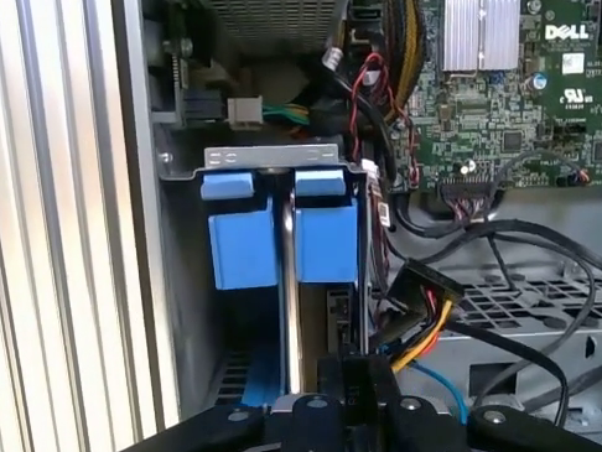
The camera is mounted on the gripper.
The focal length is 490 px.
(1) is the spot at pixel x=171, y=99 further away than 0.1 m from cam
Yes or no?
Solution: yes
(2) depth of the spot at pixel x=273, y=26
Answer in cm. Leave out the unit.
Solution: 21.3
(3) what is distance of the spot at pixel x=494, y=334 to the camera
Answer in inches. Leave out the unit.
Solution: 9.2
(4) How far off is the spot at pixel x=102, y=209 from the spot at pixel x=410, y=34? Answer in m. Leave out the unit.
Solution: 0.226
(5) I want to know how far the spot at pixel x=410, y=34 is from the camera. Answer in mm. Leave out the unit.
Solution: 222
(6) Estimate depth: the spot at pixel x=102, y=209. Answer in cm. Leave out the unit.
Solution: 33.0
